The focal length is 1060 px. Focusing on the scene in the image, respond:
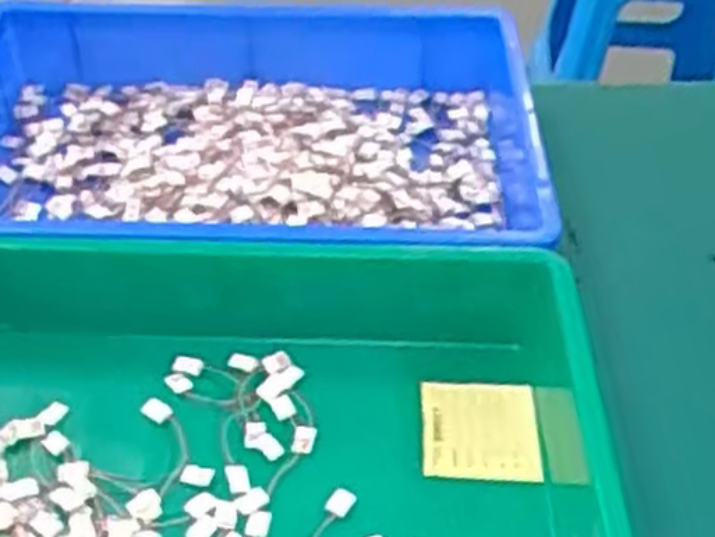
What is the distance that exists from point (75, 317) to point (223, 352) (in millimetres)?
98

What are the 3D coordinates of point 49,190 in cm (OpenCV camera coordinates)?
(-23.1, -5.9, 78.3)

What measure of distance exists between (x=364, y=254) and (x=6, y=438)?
0.25 m

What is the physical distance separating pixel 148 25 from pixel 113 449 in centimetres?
35.7

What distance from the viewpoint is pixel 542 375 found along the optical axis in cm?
69.9

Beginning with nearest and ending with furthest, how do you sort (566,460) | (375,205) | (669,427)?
(566,460) < (375,205) < (669,427)

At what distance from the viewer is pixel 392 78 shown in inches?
34.63

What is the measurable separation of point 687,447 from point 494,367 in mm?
463

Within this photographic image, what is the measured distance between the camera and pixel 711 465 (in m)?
1.09

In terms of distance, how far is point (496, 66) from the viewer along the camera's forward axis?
87.5cm

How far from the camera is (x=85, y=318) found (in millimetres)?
674

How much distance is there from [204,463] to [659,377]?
23.31 inches

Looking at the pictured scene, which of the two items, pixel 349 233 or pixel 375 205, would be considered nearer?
pixel 349 233

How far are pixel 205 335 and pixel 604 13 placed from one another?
140.6 centimetres

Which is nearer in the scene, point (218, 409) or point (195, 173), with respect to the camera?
point (218, 409)

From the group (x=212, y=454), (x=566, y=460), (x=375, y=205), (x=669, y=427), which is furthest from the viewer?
(x=669, y=427)

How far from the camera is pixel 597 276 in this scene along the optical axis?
3.206 ft

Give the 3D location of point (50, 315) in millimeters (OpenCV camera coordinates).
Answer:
(-197, 30, 671)

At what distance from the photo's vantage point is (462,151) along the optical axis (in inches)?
33.16

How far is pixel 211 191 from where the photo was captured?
0.74 metres

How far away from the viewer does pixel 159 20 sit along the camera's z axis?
2.698ft

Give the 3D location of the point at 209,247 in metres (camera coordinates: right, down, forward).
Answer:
(-0.092, -0.013, 0.659)

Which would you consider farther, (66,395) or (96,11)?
(96,11)
